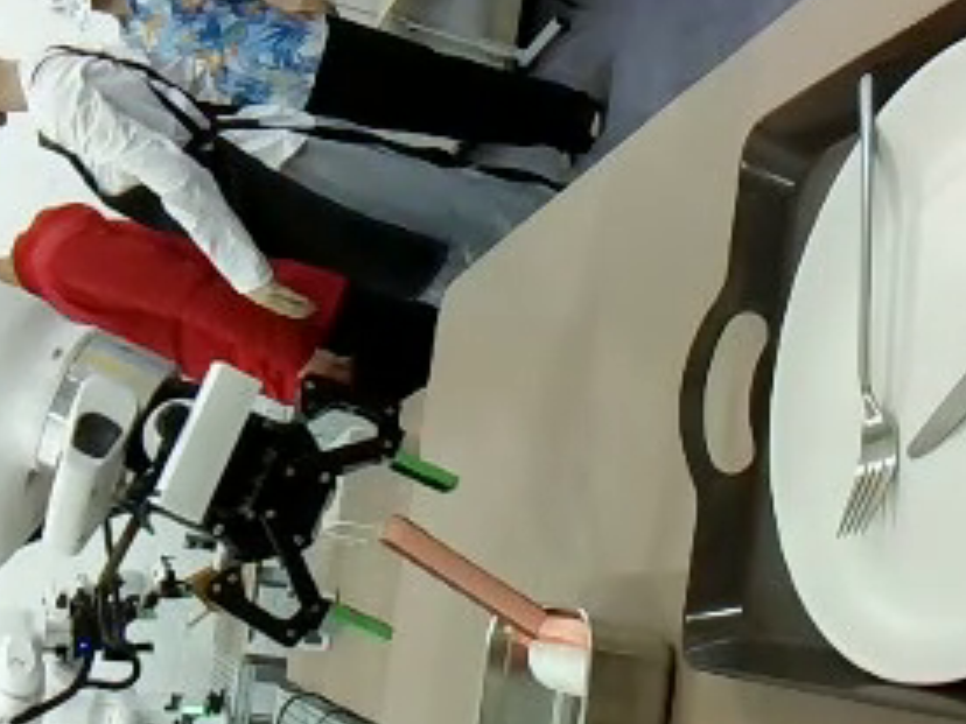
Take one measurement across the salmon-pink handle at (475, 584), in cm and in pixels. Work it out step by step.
Real size ≈ 10.6 cm
Endpoints: (383, 525), (539, 625)
Size in the image = √((539 − 383)² + (625 − 525)²) = 185 px
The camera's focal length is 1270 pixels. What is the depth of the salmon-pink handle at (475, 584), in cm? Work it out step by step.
Distance = focal length × real size / size in the image = 1270 × 10.6 / 185 = 72.8 cm
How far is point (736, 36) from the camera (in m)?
2.848
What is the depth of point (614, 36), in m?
3.700
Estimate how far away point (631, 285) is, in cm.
85.5
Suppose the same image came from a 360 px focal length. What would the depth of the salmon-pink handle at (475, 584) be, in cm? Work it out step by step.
Distance = focal length × real size / size in the image = 360 × 10.6 / 185 = 20.6 cm
